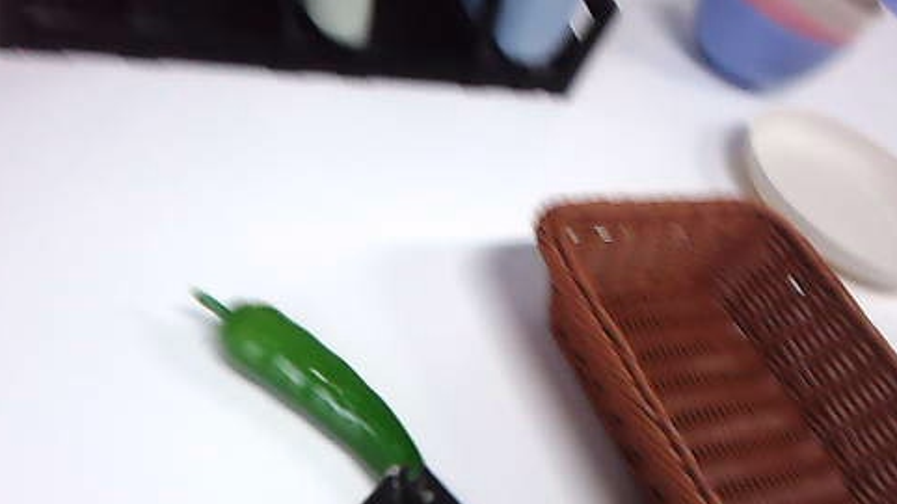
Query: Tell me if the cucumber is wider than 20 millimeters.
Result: yes
